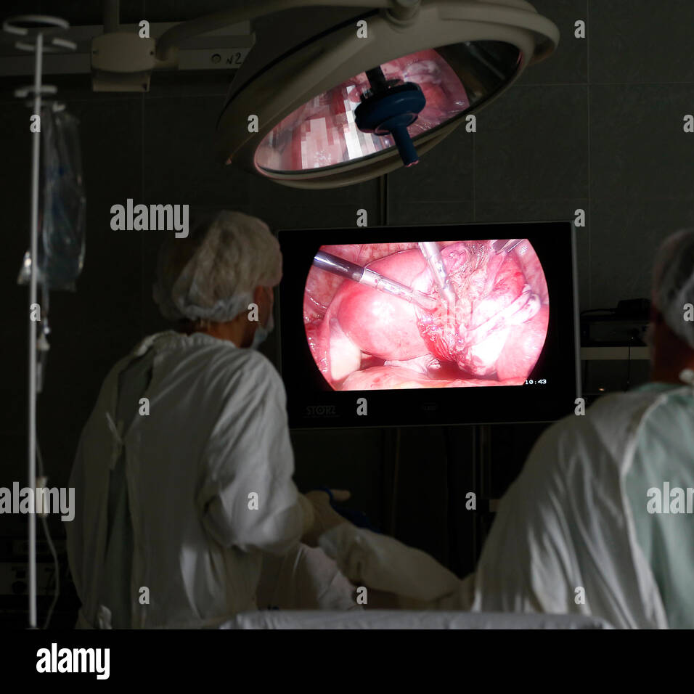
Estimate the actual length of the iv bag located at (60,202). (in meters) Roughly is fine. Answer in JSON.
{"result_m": 0.3}
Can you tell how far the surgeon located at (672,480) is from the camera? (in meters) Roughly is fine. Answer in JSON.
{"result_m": 2.0}
